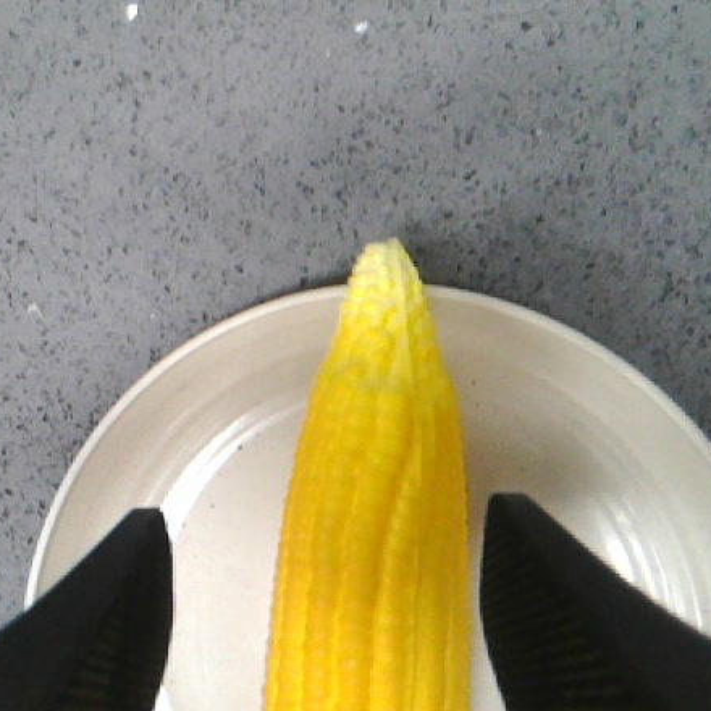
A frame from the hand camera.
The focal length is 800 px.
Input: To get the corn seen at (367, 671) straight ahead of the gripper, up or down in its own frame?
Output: For pointing at the corn seen at (367, 671), the required vertical shift in the gripper's frame is down.
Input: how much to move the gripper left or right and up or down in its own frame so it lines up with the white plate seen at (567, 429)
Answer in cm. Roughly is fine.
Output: In the gripper frame, pointing the fingers straight at the white plate seen at (567, 429) calls for a shift of 6 cm to the right and 2 cm down.
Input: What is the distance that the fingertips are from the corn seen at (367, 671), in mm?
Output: Around 53 mm, I'd say.
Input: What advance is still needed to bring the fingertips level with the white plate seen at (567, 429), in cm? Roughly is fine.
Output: Roughly 8 cm ahead of the tips.
